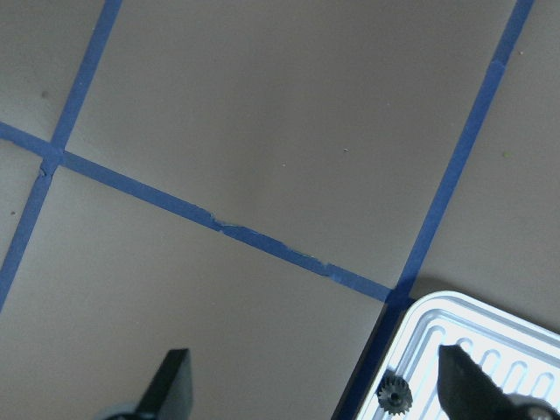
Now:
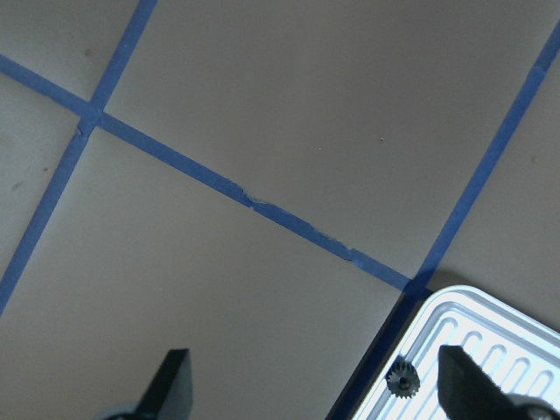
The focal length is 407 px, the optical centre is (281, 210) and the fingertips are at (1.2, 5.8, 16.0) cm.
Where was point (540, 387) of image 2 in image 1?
[541, 389]
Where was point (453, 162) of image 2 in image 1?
[421, 166]
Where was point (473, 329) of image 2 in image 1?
[463, 335]
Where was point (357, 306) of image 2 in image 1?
[340, 322]
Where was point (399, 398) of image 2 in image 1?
[392, 415]
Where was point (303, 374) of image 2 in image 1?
[292, 396]
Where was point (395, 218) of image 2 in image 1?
[368, 228]
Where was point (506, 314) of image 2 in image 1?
[495, 317]
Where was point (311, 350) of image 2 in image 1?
[297, 371]
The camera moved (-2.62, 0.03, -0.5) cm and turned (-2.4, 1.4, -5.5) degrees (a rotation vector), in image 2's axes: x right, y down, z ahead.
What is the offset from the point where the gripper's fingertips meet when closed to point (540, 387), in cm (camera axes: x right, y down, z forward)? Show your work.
Match in image 1: (541, 389)
Lens distortion: small
With the camera's turn undone = (541, 389) rotated by (2.4, -1.4, 5.5) degrees = (506, 389)
Shift in x = 506 - 540 = -34 px
Pixels from centre = 506 - 281 = 225 px
Depth = (focal length · move right - pixels from centre · move ahead) / shift = (407 · (-2.62) - 225 · (-0.5)) / (-34) = (-1066.34 - (-112.5)) / (-34) = -953.84 / (-34) = 28.1 cm
Right of the camera = (x - centre x) · depth / focal length = (540 - 281) · 28.1 / 407 = 17.9 cm
Down from the camera = (y - centre y) · depth / focal length = (387 - 210) · 28.1 / 407 = 12.2 cm
Offset = (right, down, depth) - fingertips = (17.9, 12.2, 28.1) - (1.2, 5.8, 16.0) = (16.7, 6.4, 12.1) cm
Would the fingertips close on that exact spot? no
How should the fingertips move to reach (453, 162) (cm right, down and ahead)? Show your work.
Match in image 1: (421, 166)
Lens distortion: small
With the camera's turn undone = (421, 166) rotated by (2.4, -1.4, 5.5) degrees = (415, 162)
Shift in x = 415 - 453 = -38 px
Pixels from centre = 415 - 281 = 134 px
Depth = (focal length · move right - pixels from centre · move ahead) / shift = (407 · (-2.62) - 134 · (-0.5)) / (-38) = (-1066.34 - (-67)) / (-38) = -999.34 / (-38) = 26.3 cm
Right of the camera = (x - centre x) · depth / focal length = (453 - 281) · 26.3 / 407 = 11.1 cm
Down from the camera = (y - centre y) · depth / focal length = (162 - 210) · 26.3 / 407 = -3.1 cm
Offset = (right, down, depth) - fingertips = (11.1, -3.1, 26.3) - (1.2, 5.8, 16.0) = (9.9, -8.9, 10.3) cm
Would the fingertips close on that exact spot? no
